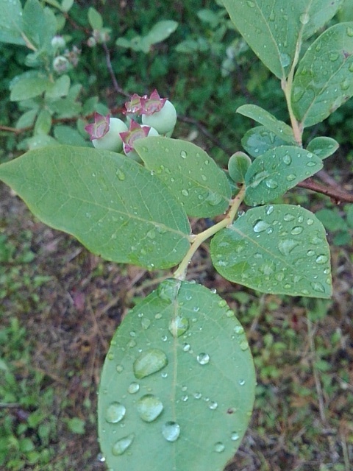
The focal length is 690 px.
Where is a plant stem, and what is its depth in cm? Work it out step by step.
Position in the image: (209, 234)
Edge pixels: (173, 277), (245, 187)
Size in the image = sqrt((245 - 173)^2 + (277 - 187)^2) = 115 px
Real size ≈ 2.7 cm
Depth = focal length * real size / size in the image = 690 * 2.7 / 115 = 16.2 cm
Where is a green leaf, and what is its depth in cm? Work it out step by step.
Position in the image: (275, 252)
Edge pixels: (212, 240), (328, 262)
Size in the image = sqrt((328 - 212)^2 + (262 - 240)^2) = 118 px
Real size ≈ 2.6 cm
Depth = focal length * real size / size in the image = 690 * 2.6 / 118 = 15.2 cm
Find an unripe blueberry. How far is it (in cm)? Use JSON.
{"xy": [162, 118], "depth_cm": 17.8}
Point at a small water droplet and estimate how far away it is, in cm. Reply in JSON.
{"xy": [149, 363], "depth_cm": 14.3}
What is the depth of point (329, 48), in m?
0.178
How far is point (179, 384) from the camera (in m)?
0.140
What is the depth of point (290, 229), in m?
0.152
